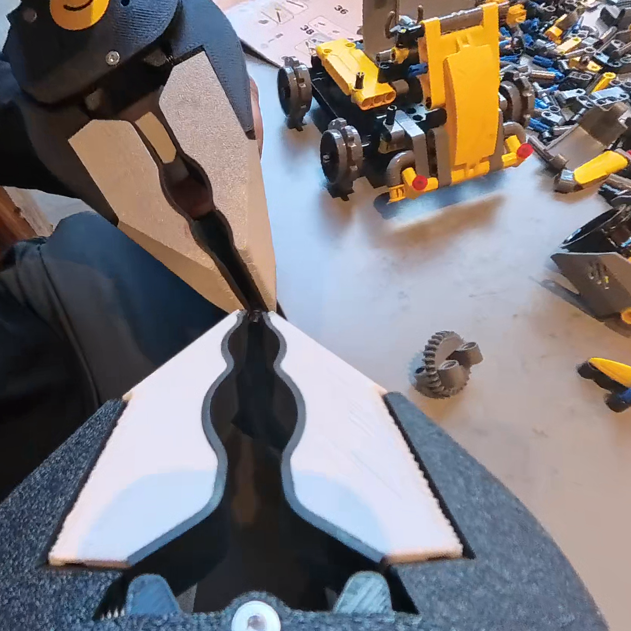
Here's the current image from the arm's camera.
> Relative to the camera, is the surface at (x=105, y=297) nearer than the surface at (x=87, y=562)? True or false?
False.
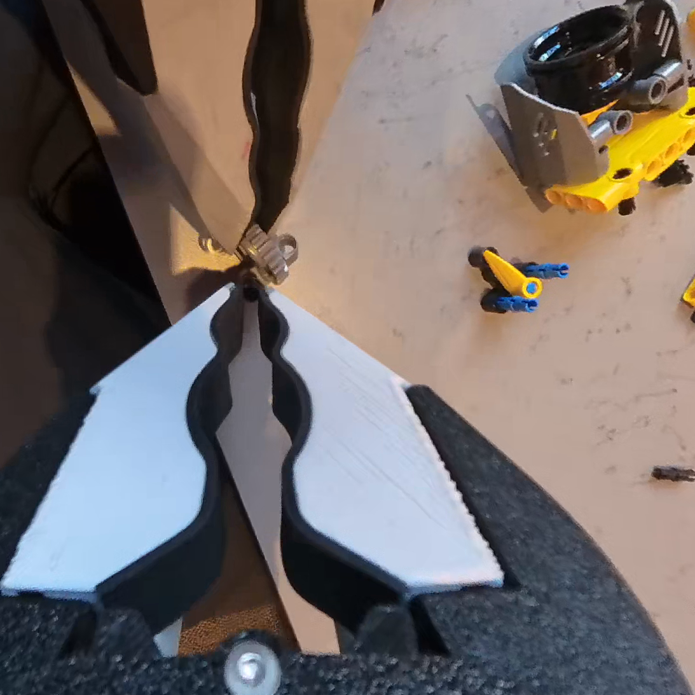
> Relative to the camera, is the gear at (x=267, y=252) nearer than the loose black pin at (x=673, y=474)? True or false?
True.
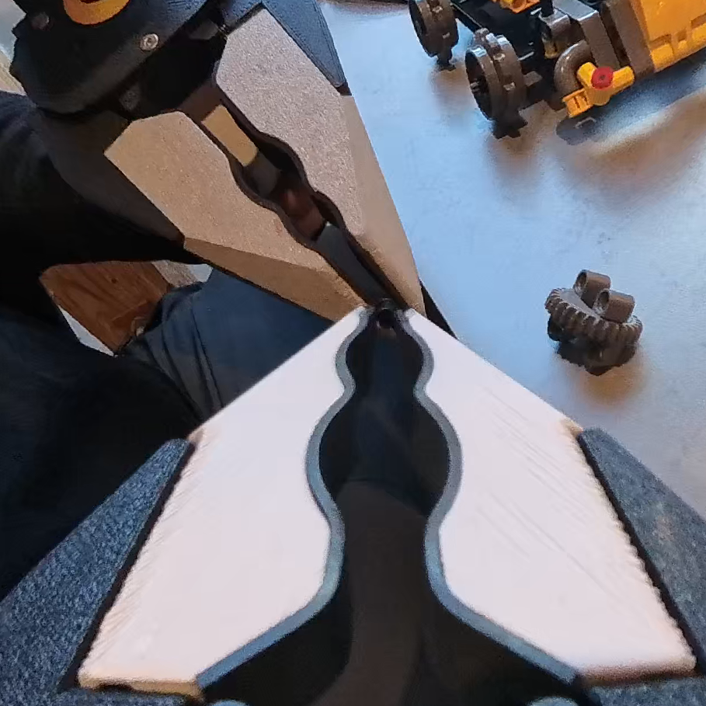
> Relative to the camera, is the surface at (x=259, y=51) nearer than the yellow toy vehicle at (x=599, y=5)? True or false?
True.
